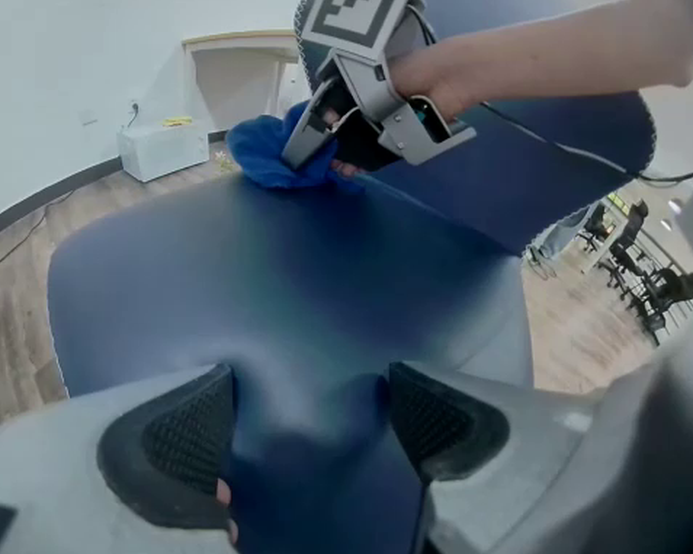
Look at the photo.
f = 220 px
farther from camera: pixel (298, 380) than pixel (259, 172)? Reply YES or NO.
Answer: NO
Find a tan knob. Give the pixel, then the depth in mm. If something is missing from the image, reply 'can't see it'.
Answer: can't see it
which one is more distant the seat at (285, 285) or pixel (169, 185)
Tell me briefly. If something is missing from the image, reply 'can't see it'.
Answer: Between the seat at (285, 285) and pixel (169, 185), the more distant from the lens is pixel (169, 185).
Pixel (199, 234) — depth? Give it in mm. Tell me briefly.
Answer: Along the camera's viewing axis, pixel (199, 234) is 146 millimetres out.
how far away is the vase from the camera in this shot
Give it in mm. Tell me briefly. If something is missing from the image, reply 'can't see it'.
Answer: can't see it
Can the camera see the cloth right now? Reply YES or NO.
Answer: YES
